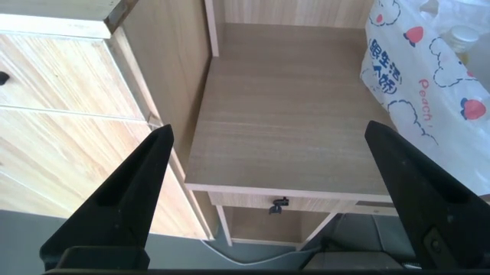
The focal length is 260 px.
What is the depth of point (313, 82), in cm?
53.5
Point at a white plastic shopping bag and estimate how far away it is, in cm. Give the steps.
Position in the image: (432, 96)
Opposite edges: (397, 126), (465, 68)
Apparent span = √((465 − 397)² + (126 − 68)²) = 89 px
Actual span ≈ 12.1 cm
Depth = focal length × actual span ÷ apparent span = 260 × 12.1 ÷ 89 = 35.3 cm
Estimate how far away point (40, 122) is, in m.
0.375
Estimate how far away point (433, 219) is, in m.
0.084
